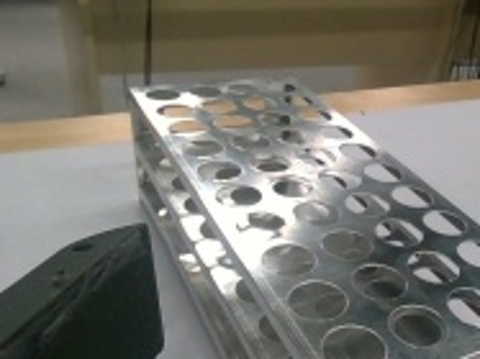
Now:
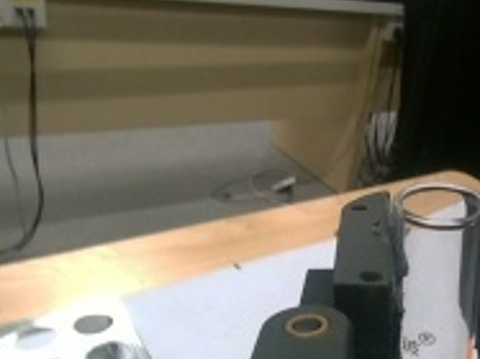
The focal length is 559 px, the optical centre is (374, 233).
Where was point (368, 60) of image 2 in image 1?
[452, 6]
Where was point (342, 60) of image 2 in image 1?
[427, 5]
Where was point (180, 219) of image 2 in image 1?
hidden
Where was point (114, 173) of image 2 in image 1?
hidden
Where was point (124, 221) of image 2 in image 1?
hidden
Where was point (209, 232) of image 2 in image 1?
[330, 98]
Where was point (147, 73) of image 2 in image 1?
[246, 15]
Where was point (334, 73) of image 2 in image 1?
[419, 18]
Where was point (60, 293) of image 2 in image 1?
hidden
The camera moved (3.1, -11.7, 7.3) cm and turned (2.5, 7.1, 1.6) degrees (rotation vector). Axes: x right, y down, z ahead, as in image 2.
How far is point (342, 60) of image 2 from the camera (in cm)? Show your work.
Match in image 1: (427, 5)
Lens distortion: small
With the camera's turn undone = (427, 5) rotated by (-2.5, -7.1, -1.6) degrees = (351, 33)
Shift in y = 33 − 60 = -27 px
Pixels from centre = 33 − 233 = -200 px
Depth = (focal length × move down − pixels from centre × move ahead) / shift = (559 × (-11.7) − (-200) × 7.3) / (-27) = (-6540.3 − (-1460)) / (-27) = -5080.3 / (-27) = 188.2 cm
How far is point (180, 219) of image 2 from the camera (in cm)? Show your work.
Match in image 1: hidden, so can't triangulate
Estimated depth ≈ 181.5 cm
